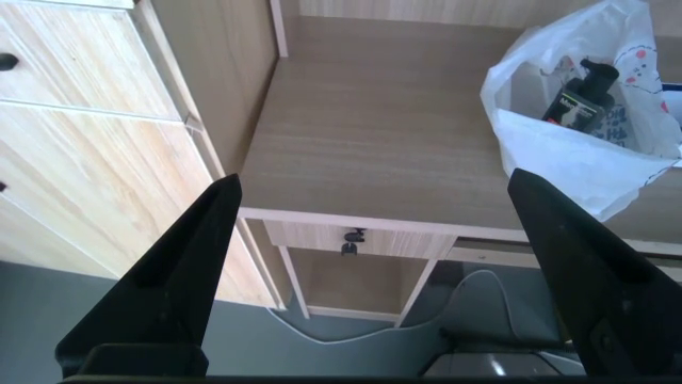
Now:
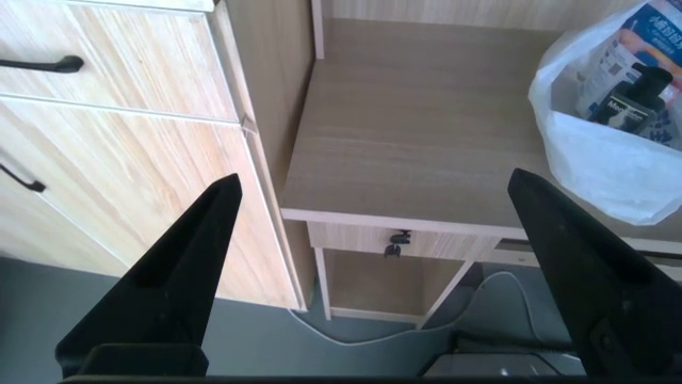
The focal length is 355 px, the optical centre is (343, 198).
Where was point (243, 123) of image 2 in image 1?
[186, 121]
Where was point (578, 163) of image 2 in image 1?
[525, 160]
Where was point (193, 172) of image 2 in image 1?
[147, 170]
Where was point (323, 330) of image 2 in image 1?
[302, 328]
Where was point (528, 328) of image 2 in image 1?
[507, 326]
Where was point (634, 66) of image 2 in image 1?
[582, 63]
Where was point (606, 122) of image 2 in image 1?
[560, 119]
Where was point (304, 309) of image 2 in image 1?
[282, 308]
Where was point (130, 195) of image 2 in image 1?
[91, 194]
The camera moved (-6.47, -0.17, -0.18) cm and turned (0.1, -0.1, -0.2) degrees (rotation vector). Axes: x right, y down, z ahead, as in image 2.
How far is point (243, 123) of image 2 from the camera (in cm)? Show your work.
Match in image 1: (186, 121)
Lens distortion: small
Corrected for the turn = (186, 121) rotated by (-0.1, 0.1, 0.2) degrees = (187, 121)
Shift in x = 187 − 243 = -56 px
Pixels from centre = 187 − 343 = -156 px
Depth = (focal length × move right − pixels from centre × move ahead) ÷ shift = (355 × (-6.47) − (-156) × (-0.18)) ÷ (-56) = (-2296.85 − 28.08) ÷ (-56) = -2324.93 ÷ (-56) = 41.5 cm
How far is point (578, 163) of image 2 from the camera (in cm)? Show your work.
Match in image 1: (525, 160)
Lens distortion: small
Corrected for the turn = (525, 160) rotated by (-0.1, 0.1, 0.2) degrees = (526, 161)
Shift in x = 526 − 578 = -52 px
Pixels from centre = 526 − 343 = 183 px
Depth = (focal length × move right − pixels from centre × move ahead) ÷ shift = (355 × (-6.47) − 183 × (-0.18)) ÷ (-52) = (-2296.85 − (-32.94)) ÷ (-52) = -2263.91 ÷ (-52) = 43.5 cm
